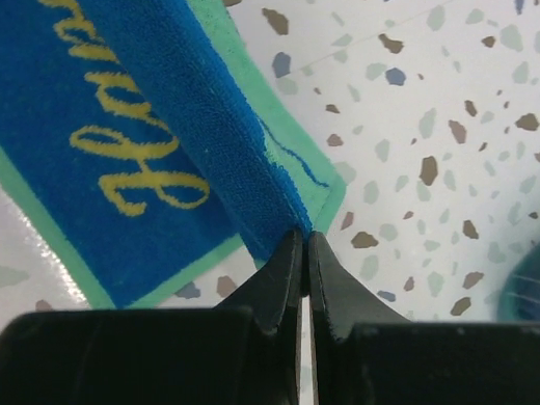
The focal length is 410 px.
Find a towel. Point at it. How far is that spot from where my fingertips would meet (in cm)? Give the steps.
Where the fingertips would meet: at (305, 241), depth ≈ 14.9 cm
Towel: at (127, 118), depth ≈ 21.5 cm
Ahead = object depth - fingertip depth = 21.5 - 14.9 = 6.6 cm
Right of the fingertips ≈ -9.5 cm
Down from the fingertips ≈ -5.7 cm
Distance = sqrt(ahead^2 + right^2 + down^2) = sqrt(6.6^2 + (-9.5)^2 + (-5.7)^2) = 12.9 cm
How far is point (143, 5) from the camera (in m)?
0.136
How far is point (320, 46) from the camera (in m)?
0.257
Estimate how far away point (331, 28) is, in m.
0.258
